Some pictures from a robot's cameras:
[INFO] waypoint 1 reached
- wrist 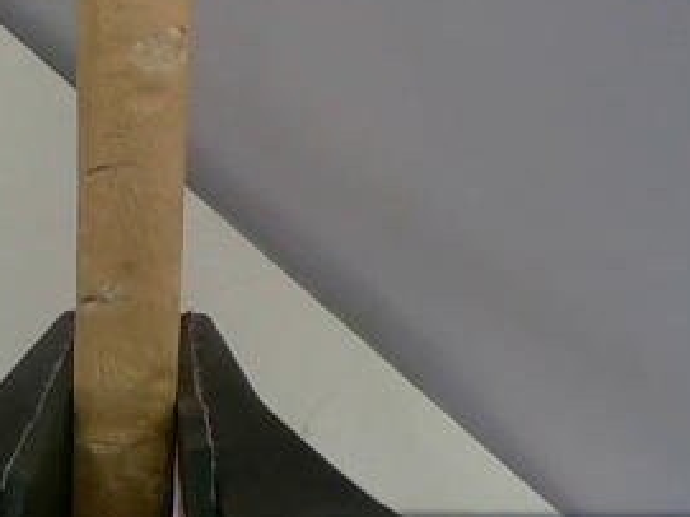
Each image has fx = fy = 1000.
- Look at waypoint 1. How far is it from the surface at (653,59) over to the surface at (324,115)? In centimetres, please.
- approximately 17.5 cm
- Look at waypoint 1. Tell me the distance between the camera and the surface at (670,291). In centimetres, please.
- approximately 44.2 cm
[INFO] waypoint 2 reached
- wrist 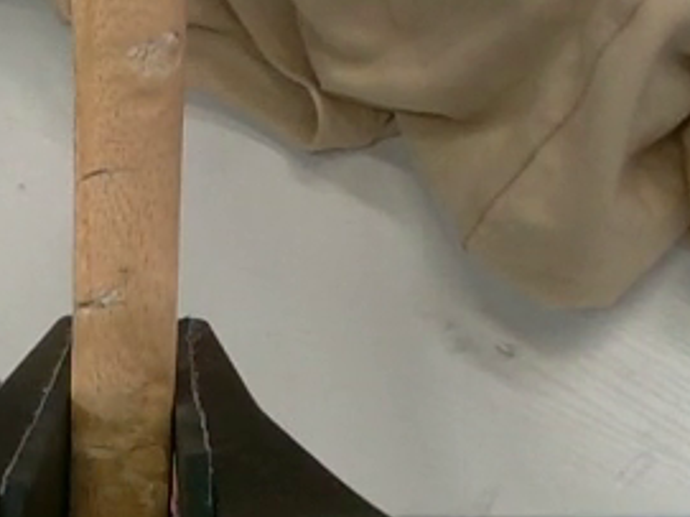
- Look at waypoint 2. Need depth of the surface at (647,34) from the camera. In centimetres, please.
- approximately 26.5 cm
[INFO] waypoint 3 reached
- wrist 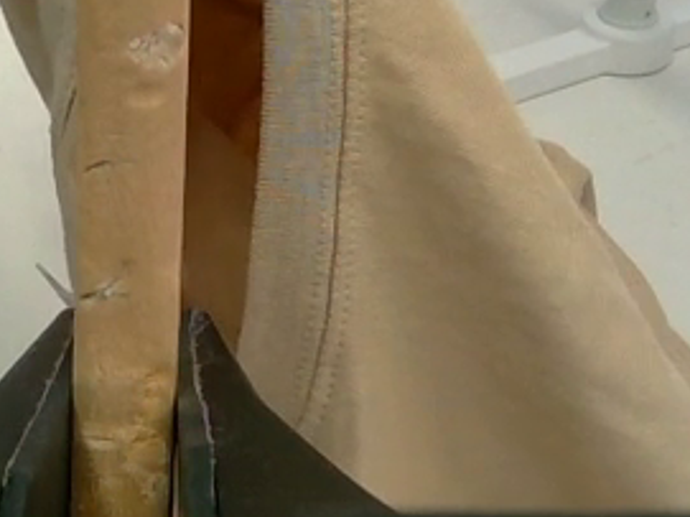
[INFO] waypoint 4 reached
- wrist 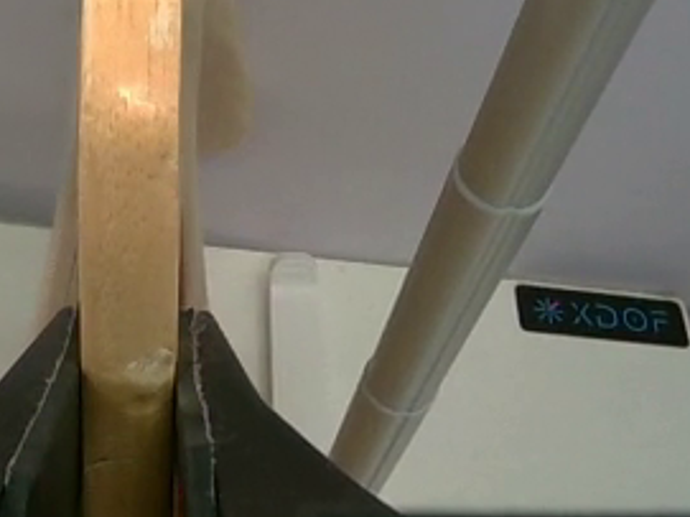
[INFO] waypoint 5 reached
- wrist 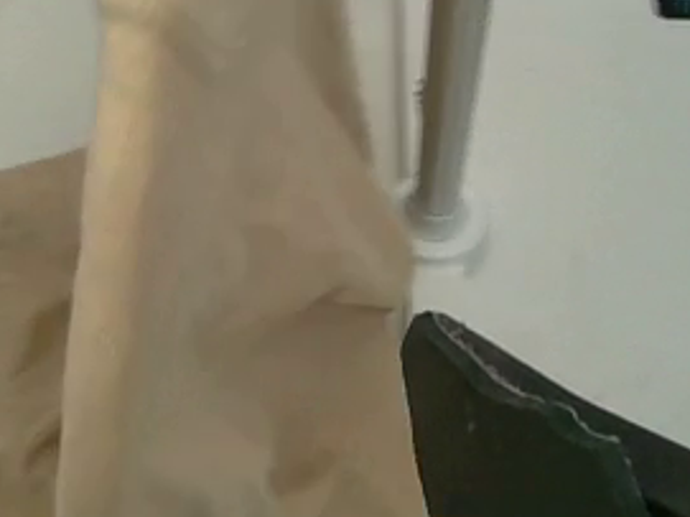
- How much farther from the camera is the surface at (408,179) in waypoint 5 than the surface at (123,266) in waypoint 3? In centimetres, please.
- 49.5 cm
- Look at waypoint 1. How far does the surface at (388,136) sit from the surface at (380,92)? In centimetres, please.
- approximately 2.4 cm
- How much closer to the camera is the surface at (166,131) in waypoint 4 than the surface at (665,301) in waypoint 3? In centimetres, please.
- 38.7 cm
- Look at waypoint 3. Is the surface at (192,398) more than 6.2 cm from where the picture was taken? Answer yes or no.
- yes
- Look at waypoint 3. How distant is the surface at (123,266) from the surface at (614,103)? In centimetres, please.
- approximately 56.5 cm
